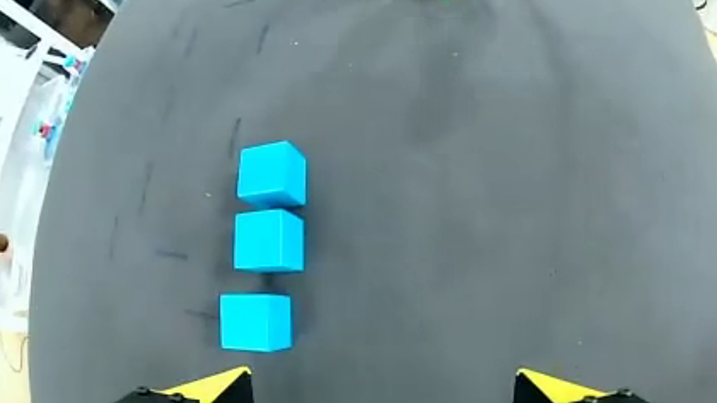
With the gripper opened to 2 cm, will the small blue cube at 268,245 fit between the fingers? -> no
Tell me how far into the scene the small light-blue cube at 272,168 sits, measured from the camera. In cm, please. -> 18.8 cm
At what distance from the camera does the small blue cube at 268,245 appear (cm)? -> 18.0 cm
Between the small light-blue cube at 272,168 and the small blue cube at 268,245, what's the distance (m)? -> 0.043 m
